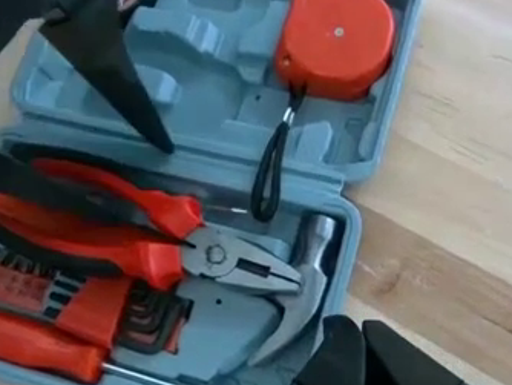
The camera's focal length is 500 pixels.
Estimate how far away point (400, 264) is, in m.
0.250
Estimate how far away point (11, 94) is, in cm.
27.1
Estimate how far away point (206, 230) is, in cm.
22.6
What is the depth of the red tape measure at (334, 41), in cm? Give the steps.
Real span ≈ 5.7 cm
Endpoints: (282, 28), (391, 55)
Span in pixels = √((391 − 282)² + (55 − 28)²) = 112 px
Distance from the camera = focal length × real span ÷ span in pixels = 500 × 5.7 ÷ 112 = 25.4 cm
